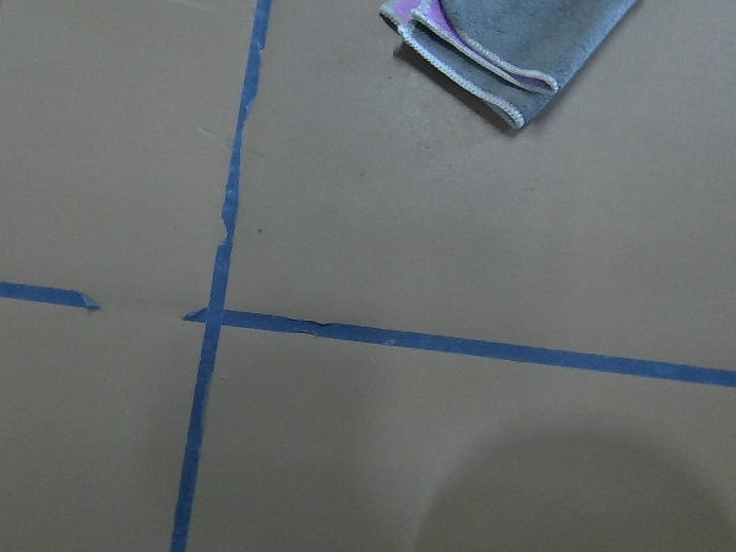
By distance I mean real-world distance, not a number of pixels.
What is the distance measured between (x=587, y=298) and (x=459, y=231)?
0.292ft

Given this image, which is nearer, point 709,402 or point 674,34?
point 709,402

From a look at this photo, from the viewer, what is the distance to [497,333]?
0.352m

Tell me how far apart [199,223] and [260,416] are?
0.128 metres

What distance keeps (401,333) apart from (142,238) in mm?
175

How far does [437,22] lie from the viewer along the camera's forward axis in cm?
35.9

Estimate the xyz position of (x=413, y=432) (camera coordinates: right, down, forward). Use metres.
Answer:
(0.028, 0.096, 0.347)

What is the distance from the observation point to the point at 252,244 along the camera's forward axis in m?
0.360

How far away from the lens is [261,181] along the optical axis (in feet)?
1.194

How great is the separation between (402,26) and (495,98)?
7.5cm

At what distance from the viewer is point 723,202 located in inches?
14.05

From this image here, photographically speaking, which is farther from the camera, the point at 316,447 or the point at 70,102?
the point at 70,102

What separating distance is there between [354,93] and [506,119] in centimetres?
9.9

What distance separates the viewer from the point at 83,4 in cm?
37.9

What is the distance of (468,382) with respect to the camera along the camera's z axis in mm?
349

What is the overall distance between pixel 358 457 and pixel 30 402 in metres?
0.208

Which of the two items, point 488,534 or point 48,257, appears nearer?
point 488,534

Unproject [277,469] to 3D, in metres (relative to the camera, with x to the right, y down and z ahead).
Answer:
(-0.055, 0.118, 0.346)

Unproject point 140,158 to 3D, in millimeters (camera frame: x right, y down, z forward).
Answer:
(-148, -76, 367)

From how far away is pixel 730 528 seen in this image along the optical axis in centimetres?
33.7

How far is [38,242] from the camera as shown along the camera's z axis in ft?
1.191
